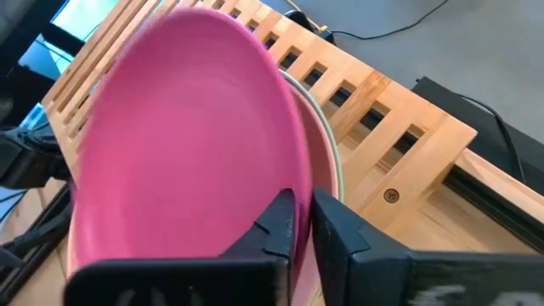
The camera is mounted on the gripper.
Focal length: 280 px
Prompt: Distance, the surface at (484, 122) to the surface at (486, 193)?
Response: Roughly 0.390 metres.

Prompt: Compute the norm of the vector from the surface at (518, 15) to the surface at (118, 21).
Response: Roughly 1.367 metres.

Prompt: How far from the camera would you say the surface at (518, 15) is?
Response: Roughly 1.040 metres.

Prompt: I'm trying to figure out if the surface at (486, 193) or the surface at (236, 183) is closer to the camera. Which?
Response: The surface at (236, 183).

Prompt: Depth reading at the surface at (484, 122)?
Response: Roughly 0.565 metres.

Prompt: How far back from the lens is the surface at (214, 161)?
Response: Roughly 0.137 metres.

